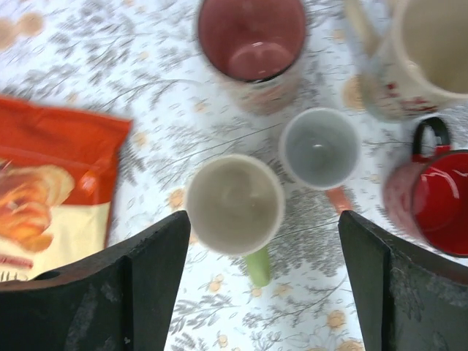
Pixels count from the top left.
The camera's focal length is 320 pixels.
If someone accidentally deleted half the image and the mug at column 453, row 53 vanished, which half went, left or right?

right

Pushing the mug from its left side in the image, would it travel toward the middle or the edge of the photo?

the edge

